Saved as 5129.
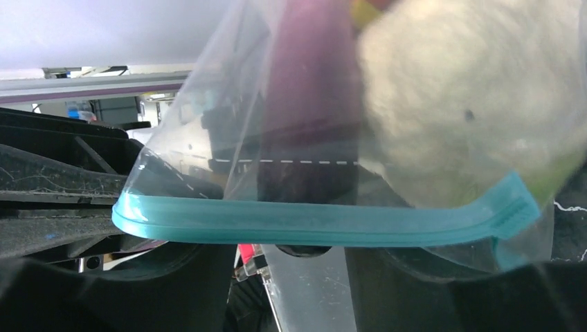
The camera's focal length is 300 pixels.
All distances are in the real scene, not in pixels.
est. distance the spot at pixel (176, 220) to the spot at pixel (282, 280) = 24.3 in
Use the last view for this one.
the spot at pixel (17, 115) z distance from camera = 4.6 in
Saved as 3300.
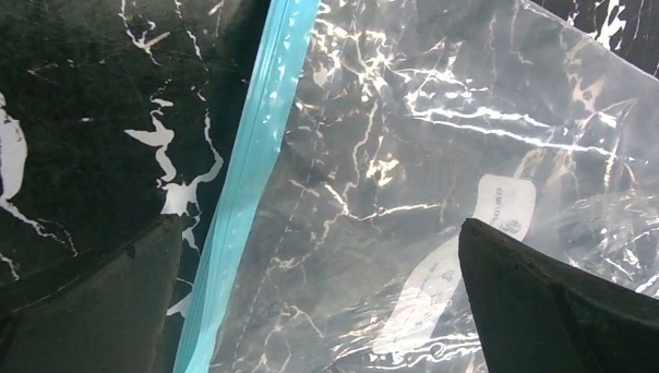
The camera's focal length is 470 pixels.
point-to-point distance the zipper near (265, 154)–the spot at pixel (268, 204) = 0.9 in
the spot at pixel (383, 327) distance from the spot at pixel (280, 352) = 2.4 in
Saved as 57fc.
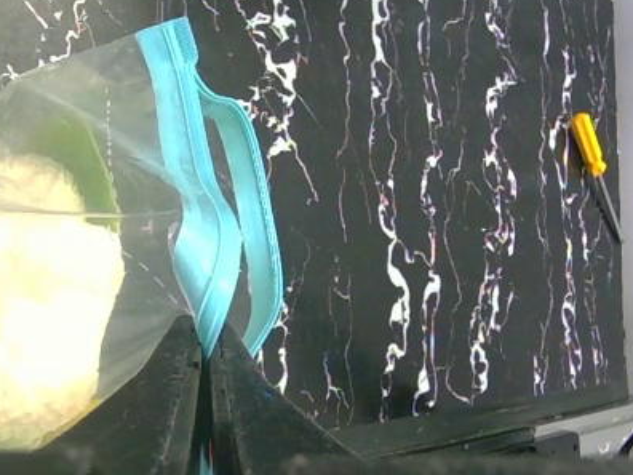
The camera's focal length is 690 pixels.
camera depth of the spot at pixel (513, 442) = 25.0 in
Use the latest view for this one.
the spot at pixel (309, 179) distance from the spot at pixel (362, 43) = 4.7 in
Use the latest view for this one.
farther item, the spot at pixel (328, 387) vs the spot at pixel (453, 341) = the spot at pixel (453, 341)
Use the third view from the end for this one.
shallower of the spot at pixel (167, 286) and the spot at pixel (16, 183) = the spot at pixel (167, 286)
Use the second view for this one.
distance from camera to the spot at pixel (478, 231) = 5.1 in
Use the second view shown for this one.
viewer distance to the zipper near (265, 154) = 6.4 in
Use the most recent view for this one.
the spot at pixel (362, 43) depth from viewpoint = 20.6 in
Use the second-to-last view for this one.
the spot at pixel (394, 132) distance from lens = 7.5 in
